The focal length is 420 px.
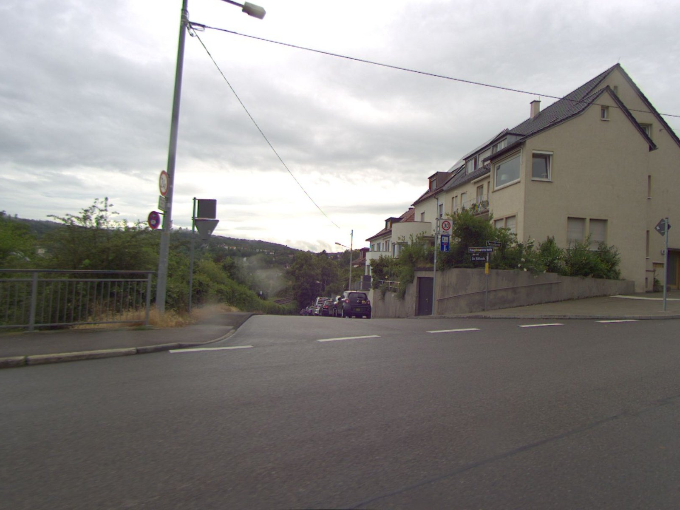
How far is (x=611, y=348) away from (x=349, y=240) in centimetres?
3677

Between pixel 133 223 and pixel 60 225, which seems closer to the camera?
pixel 60 225

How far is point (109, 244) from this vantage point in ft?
35.0

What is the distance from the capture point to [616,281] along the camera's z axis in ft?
66.6

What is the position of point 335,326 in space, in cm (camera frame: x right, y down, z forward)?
(-10, 170, 1028)

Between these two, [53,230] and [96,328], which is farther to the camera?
[53,230]

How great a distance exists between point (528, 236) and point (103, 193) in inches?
617

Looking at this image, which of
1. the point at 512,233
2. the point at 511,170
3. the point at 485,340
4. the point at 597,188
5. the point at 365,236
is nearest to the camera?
the point at 485,340

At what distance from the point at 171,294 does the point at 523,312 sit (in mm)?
10830

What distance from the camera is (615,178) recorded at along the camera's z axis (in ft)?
69.2

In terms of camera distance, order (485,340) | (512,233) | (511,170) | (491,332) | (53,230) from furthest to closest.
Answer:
1. (511,170)
2. (512,233)
3. (53,230)
4. (491,332)
5. (485,340)

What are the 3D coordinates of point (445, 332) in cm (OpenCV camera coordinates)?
(228, 162, 914)

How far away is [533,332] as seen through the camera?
30.3ft

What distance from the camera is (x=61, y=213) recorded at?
11505 millimetres

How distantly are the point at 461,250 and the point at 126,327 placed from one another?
14489 millimetres

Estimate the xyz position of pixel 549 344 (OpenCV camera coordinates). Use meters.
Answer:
(3.83, 1.56, 7.71)

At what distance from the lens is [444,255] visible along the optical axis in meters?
19.1

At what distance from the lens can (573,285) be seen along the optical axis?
18266 millimetres

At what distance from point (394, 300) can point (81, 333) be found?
20693 mm

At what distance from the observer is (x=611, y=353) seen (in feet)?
22.8

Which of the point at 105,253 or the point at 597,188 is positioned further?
the point at 597,188

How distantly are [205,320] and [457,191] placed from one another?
80.2 feet

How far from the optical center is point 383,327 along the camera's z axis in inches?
398
